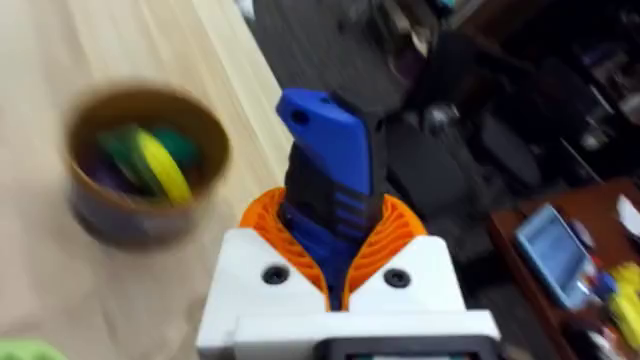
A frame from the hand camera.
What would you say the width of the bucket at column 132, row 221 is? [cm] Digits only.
12.9
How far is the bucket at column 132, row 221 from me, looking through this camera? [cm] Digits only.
31.5
